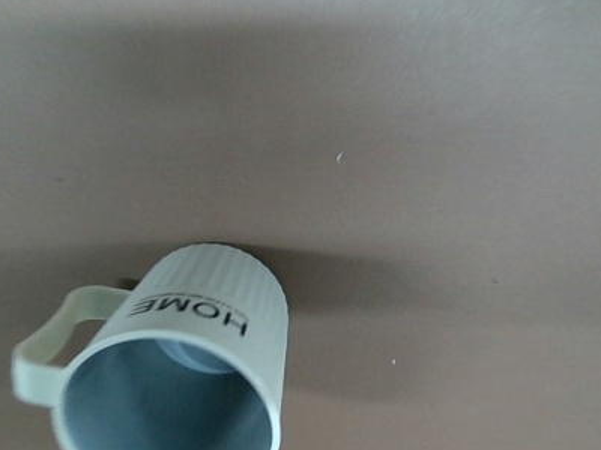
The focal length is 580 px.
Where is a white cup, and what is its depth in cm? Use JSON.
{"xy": [167, 405], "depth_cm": 28.0}
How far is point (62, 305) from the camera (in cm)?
30.4
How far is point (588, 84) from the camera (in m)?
0.248
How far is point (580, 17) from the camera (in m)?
0.238
